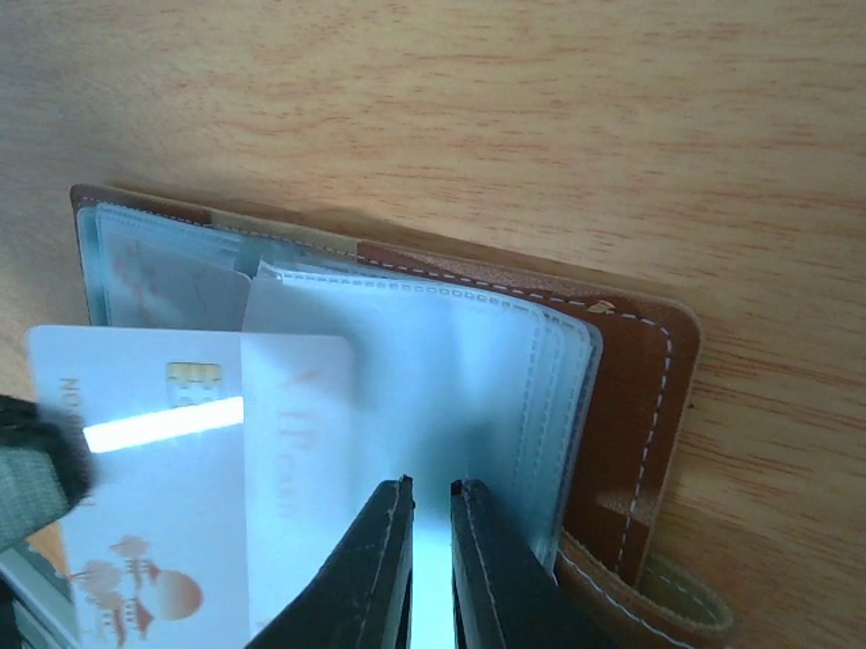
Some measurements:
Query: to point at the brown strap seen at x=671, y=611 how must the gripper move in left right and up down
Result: Right 0.036 m, then down 0.002 m
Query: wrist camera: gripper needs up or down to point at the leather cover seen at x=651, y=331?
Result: Up
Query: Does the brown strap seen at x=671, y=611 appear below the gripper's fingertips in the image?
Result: Yes
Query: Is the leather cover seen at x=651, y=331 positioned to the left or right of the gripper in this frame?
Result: Right
